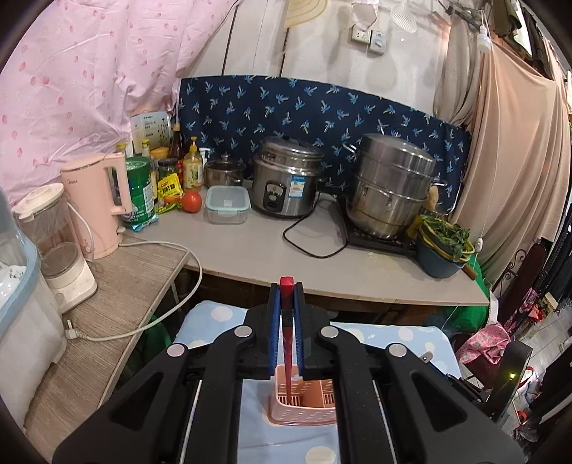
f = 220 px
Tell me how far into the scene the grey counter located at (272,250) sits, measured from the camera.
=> Approximately 62.7 centimeters
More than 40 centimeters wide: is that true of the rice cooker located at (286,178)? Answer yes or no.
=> No
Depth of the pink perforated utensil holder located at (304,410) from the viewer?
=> Approximately 20.5 centimeters
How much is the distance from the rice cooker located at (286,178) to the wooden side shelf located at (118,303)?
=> Approximately 59.2 centimeters
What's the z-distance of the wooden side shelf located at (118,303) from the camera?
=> Approximately 32.8 centimeters
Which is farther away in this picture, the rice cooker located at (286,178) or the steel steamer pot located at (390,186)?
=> The rice cooker
